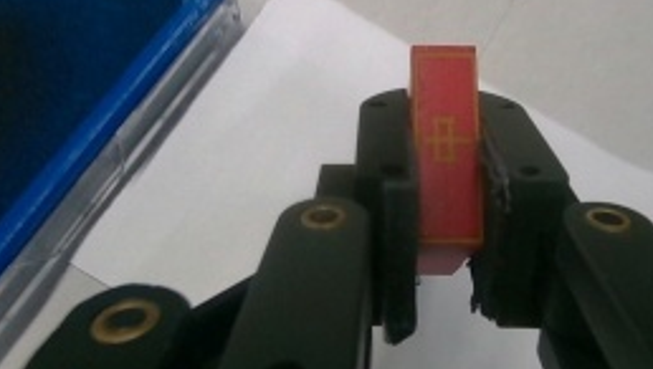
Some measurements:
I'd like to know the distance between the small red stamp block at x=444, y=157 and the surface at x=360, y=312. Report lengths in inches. Roughly 1.8 in in a straight line.
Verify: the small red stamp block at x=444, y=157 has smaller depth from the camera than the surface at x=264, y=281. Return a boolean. false
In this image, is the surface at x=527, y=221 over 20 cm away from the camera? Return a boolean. false
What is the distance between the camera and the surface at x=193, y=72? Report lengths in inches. 6.2 in, roughly.
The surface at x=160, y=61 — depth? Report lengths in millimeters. The surface at x=160, y=61 sits about 147 mm away.
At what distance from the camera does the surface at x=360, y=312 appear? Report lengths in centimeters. Around 6.3 cm.
